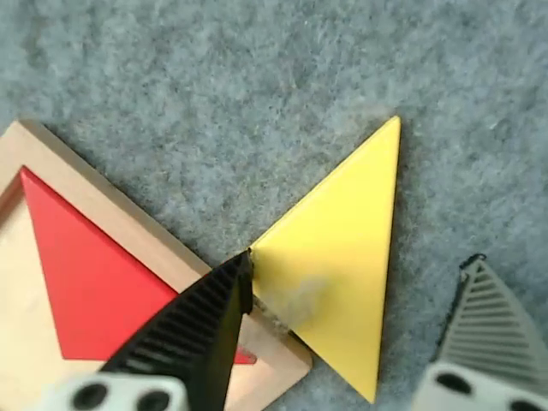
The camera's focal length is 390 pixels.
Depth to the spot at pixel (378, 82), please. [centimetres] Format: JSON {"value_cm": 10.8}
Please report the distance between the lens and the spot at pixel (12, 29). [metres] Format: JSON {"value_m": 0.111}
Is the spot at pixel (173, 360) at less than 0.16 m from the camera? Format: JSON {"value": true}
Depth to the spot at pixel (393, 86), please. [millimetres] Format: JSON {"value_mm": 108}
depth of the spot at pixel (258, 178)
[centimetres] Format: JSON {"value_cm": 11.9}
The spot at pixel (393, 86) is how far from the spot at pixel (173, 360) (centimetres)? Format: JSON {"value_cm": 9.0}
